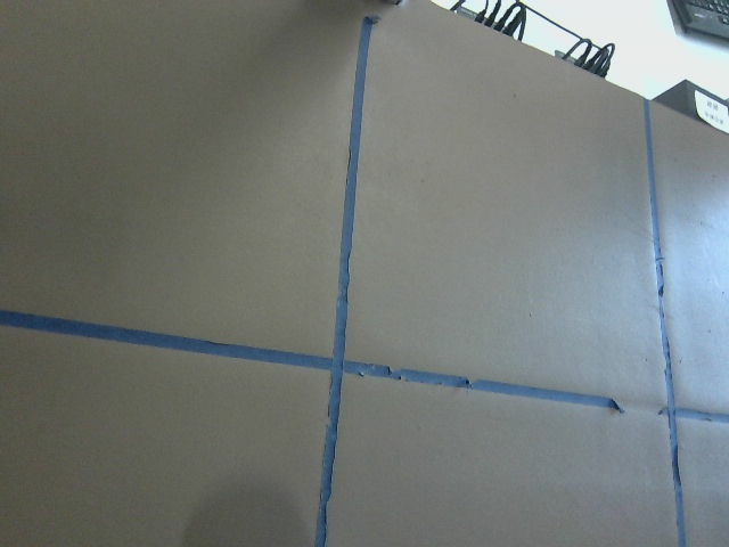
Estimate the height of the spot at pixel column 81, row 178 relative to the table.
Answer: It's 0 mm up.
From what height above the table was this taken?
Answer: It's 407 mm up.
